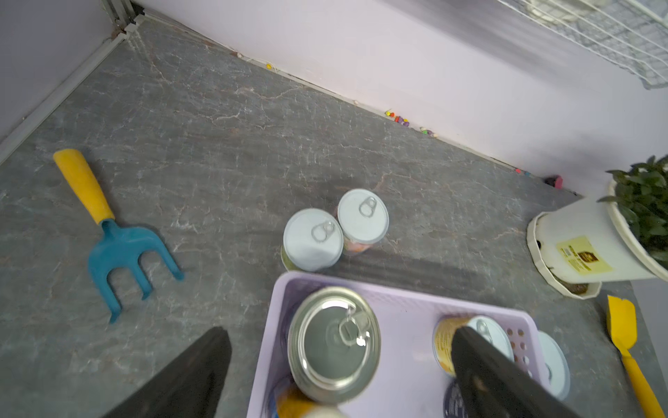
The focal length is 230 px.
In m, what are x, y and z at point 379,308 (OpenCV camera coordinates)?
(0.062, 0.139, 0.339)

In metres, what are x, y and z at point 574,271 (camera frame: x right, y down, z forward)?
(0.426, 0.110, 0.418)

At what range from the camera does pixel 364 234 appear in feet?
1.02

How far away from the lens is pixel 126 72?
1.224ft

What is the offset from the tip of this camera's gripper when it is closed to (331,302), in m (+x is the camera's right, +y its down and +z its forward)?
(-0.005, 0.033, 0.119)

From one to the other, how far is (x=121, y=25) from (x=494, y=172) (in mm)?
773

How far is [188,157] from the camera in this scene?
348 mm

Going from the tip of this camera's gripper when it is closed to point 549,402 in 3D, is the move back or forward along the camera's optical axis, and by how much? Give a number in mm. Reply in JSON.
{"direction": "back", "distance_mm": 39}

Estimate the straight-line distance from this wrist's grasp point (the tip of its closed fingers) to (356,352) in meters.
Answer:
0.13

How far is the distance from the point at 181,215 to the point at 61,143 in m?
0.18

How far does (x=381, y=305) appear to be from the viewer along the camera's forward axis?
0.34 meters

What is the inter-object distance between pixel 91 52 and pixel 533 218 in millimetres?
864

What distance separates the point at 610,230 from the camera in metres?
0.36

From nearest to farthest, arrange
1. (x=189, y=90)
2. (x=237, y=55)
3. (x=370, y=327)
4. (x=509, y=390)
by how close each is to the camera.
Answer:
(x=509, y=390) < (x=370, y=327) < (x=189, y=90) < (x=237, y=55)

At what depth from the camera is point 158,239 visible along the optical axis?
292 mm

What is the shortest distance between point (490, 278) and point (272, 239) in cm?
37.9

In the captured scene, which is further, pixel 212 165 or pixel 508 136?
pixel 508 136

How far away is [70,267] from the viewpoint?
264mm

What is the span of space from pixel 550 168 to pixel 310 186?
593 mm

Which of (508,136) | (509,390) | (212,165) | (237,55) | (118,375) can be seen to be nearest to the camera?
(509,390)

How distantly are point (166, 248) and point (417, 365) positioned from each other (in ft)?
1.19

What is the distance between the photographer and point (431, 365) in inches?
12.95

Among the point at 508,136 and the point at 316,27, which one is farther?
the point at 508,136

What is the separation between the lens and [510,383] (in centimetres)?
6.2

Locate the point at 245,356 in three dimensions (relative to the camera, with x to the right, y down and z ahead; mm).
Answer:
(-108, 166, 277)

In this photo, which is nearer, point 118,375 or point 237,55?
point 118,375

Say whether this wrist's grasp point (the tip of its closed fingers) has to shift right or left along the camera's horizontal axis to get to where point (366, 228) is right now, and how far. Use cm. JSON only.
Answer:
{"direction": "right", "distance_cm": 3.9}
